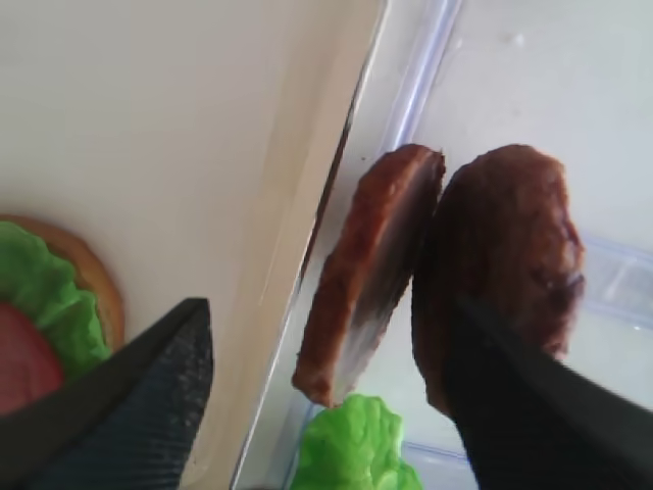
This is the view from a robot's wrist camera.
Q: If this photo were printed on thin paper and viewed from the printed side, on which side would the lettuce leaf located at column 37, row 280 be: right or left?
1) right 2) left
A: 2) left
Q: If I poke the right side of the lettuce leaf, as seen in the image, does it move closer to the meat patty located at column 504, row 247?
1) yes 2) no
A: 2) no
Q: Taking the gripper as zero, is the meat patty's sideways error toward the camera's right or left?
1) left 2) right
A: 2) right
